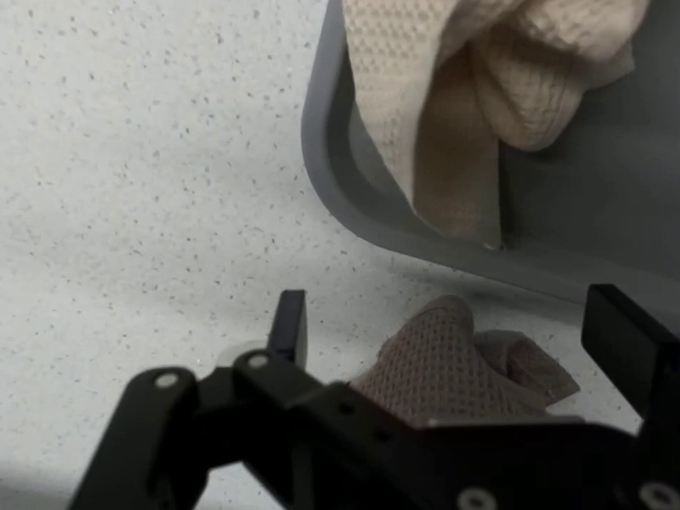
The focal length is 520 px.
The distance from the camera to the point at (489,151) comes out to 0.209 m.
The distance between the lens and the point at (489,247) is 0.246 m.
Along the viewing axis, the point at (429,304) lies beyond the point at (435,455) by 0.200 m.
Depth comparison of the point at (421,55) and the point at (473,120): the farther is the point at (473,120).
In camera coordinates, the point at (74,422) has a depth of 0.361 m.
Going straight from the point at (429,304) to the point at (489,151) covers 0.098 m.
